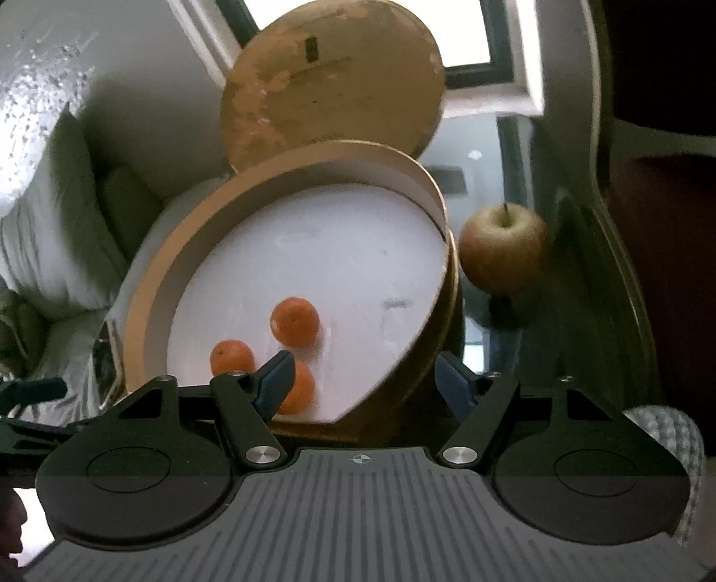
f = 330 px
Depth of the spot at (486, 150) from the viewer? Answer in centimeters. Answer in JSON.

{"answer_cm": 43.6}

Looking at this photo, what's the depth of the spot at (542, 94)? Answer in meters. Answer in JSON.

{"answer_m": 0.424}

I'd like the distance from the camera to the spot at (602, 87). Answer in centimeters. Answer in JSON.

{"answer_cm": 28.3}

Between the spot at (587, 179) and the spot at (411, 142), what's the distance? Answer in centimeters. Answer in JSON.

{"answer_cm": 25.0}

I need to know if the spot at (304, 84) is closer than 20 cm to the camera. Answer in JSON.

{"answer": false}

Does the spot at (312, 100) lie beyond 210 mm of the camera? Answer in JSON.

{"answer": true}

